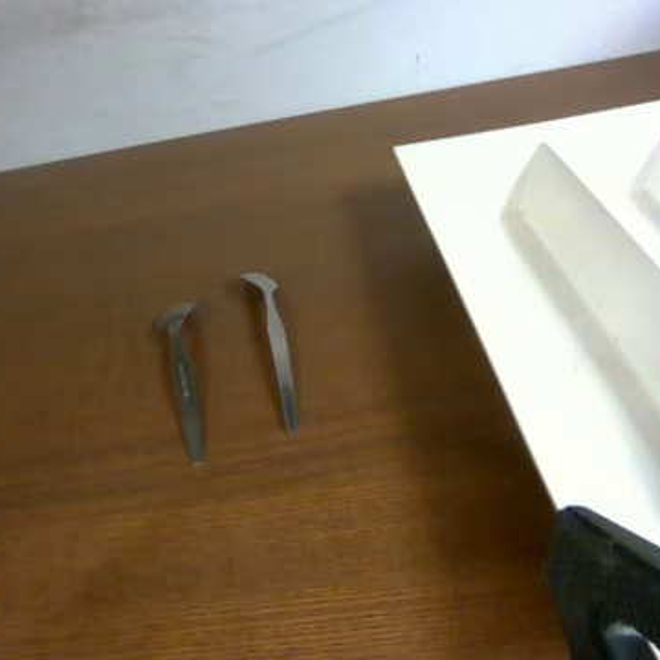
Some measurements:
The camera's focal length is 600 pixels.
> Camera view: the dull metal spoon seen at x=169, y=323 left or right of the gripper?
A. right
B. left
B.
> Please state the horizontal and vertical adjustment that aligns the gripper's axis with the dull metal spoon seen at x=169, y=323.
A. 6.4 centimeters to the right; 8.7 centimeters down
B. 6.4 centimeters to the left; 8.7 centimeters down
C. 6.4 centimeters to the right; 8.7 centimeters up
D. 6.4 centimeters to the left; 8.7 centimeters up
B.
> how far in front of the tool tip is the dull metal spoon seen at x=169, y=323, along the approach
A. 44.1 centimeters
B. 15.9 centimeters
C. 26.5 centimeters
C.
